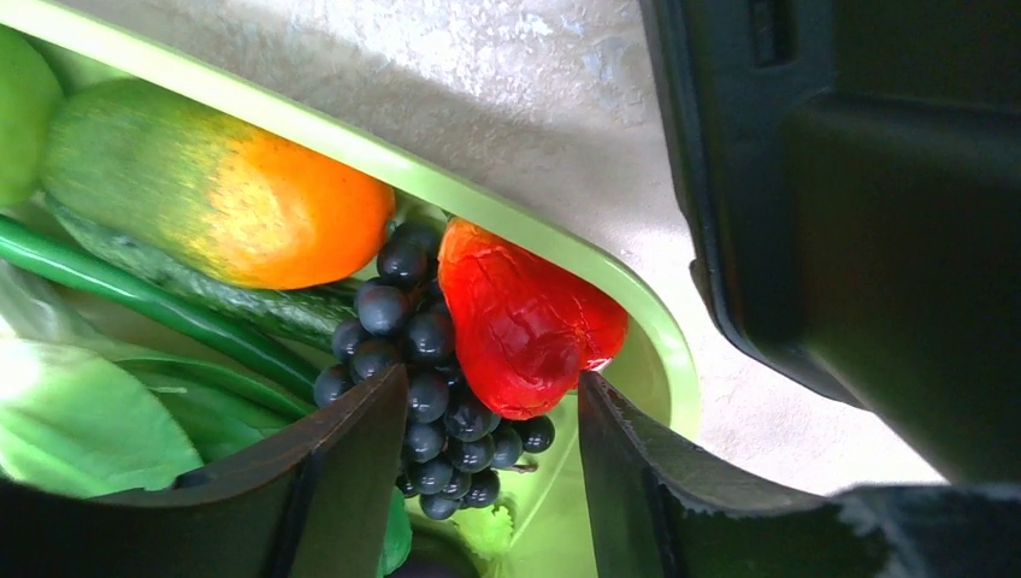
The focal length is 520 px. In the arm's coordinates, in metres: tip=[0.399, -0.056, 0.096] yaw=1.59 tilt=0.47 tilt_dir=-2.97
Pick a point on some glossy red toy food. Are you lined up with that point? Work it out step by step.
Glossy red toy food: at (541, 325)
Going straight down, the gripper lands at: (497, 354)
Error right in the picture ≈ 0.013 m
Error up in the picture ≈ 0.011 m
Picture right, in the arm's axes = (cos(yaw), sin(yaw)) = (cos(1.59), sin(1.59)) = (-0.019, 1.000)
Picture up, in the arm's axes = (-sin(yaw), cos(yaw)) = (-1.000, -0.019)
Move = error right * picture right + error up * picture up = 0.013 * (-0.019, 1.000) + 0.011 * (-1.000, -0.019) = (-0.011, 0.013) m
New position = tip + move = (0.399, -0.056) + (-0.011, 0.013) = (0.388, -0.043) m
Length of the move = sqrt((-0.011)^2 + 0.013^2) = 0.017 m
Lined up (within 0.02 m)? 0.017 < 0.02, so yes
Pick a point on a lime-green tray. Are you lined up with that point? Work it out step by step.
Lime-green tray: at (547, 544)
Going straight down, the gripper lands at: (497, 354)
Error right in the picture ≈ 0.019 m
Error up in the picture ≈ -0.147 m
Picture right, in the arm's axes = (cos(yaw), sin(yaw)) = (cos(1.59), sin(1.59)) = (-0.019, 1.000)
Picture up, in the arm's axes = (-sin(yaw), cos(yaw)) = (-1.000, -0.019)
Move = error right * picture right + error up * picture up = 0.019 * (-0.019, 1.000) + (-0.147) * (-1.000, -0.019) = (0.147, 0.022) m
New position = tip + move = (0.399, -0.056) + (0.147, 0.022) = (0.546, -0.034) m
Length of the move = sqrt(0.147^2 + 0.022^2) = 0.149 m
Lined up (within 0.02 m)? 0.149 >= 0.02, so no
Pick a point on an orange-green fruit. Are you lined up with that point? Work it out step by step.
Orange-green fruit: at (164, 169)
Going straight down, the gripper lands at: (497, 354)
Error right in the picture ≈ -0.106 m
Error up in the picture ≈ 0.053 m
Picture right, in the arm's axes = (cos(yaw), sin(yaw)) = (cos(1.59), sin(1.59)) = (-0.019, 1.000)
Picture up, in the arm's axes = (-sin(yaw), cos(yaw)) = (-1.000, -0.019)
Move = error right * picture right + error up * picture up = -0.106 * (-0.019, 1.000) + 0.053 * (-1.000, -0.019) = (-0.051, -0.107) m
New position = tip + move = (0.399, -0.056) + (-0.051, -0.107) = (0.348, -0.163) m
Length of the move = sqrt((-0.051)^2 + (-0.107)^2) = 0.119 m
Lined up (within 0.02 m)? 0.119 >= 0.02, so no
